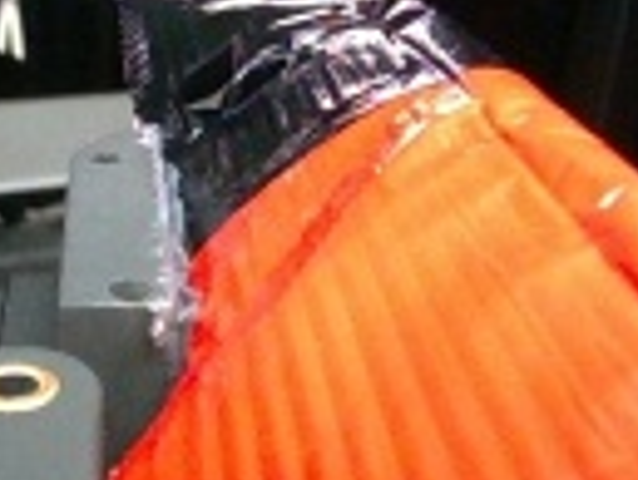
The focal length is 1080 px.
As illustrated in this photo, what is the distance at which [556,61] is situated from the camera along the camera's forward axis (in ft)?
4.85

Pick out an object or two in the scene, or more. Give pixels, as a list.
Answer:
- red bag (501, 398)

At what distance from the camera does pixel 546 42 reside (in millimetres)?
1468

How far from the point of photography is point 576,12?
4.748 feet

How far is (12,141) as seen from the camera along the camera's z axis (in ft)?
5.43

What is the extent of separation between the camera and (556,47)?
1.47 m

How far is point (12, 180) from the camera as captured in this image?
5.517 feet
